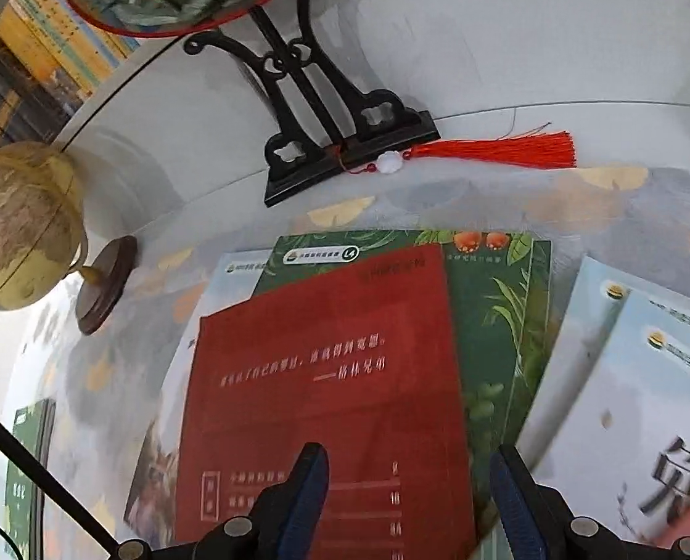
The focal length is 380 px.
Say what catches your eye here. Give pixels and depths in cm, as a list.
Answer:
- green book (498,339): 15.2 cm

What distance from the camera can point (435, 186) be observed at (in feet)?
0.820

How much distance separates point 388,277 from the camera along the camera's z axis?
0.190 m

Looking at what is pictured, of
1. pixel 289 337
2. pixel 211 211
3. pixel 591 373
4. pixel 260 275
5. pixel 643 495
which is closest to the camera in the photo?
pixel 643 495

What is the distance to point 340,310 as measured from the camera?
0.191 meters

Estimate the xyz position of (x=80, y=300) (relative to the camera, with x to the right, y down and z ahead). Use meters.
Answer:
(-0.362, 0.007, 0.427)

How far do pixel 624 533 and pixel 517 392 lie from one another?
0.240 ft

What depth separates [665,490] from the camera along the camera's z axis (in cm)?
8.4

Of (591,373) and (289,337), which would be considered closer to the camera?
(591,373)

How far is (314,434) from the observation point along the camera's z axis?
15.9 centimetres

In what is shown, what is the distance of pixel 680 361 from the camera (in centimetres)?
11.0

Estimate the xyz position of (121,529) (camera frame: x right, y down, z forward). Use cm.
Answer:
(-18.2, 17.3, 20.7)

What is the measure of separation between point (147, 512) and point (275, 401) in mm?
143

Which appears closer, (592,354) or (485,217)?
(592,354)

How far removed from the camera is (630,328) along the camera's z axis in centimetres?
12.6

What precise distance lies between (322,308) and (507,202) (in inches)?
5.05

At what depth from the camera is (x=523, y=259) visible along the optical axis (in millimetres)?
171

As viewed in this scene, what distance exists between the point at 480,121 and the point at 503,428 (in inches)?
9.46
